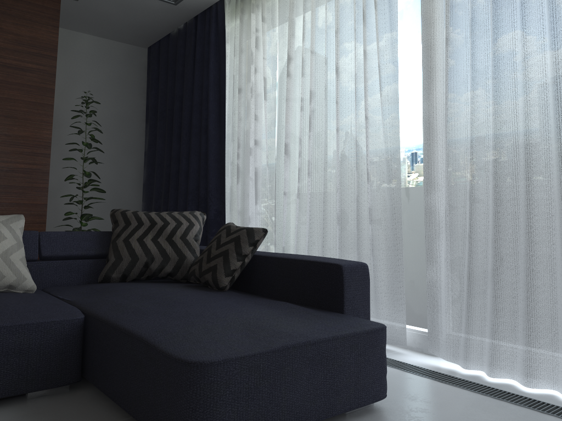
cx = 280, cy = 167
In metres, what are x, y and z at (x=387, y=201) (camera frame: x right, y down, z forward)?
(0.60, 0.19, 2.72)

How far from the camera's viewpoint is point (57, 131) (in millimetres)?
4682

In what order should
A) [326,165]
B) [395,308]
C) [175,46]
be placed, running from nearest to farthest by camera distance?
[395,308]
[326,165]
[175,46]

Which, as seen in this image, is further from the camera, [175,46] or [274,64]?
[175,46]

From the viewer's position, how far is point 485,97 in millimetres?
2279

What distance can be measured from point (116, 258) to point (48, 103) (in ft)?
5.20

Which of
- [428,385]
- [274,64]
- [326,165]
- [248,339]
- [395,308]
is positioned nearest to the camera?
[248,339]

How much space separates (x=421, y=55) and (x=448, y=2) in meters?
0.40

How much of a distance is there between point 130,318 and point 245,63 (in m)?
2.56

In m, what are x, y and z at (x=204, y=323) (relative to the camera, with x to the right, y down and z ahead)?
(-0.27, 0.55, 1.69)

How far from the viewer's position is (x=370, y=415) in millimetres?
1706

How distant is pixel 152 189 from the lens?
5025 mm

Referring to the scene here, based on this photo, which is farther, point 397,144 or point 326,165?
point 326,165

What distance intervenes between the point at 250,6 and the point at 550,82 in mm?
2591

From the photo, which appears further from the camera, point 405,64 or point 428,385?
point 405,64

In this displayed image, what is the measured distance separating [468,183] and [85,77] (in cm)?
399

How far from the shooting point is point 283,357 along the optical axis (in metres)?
1.49

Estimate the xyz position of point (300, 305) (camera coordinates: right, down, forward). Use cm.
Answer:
(9, 62, 219)

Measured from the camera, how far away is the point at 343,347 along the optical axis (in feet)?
5.40

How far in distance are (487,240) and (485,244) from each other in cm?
2

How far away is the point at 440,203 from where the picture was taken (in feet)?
7.92

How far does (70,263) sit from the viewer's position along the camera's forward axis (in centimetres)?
274

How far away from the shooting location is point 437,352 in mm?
2331
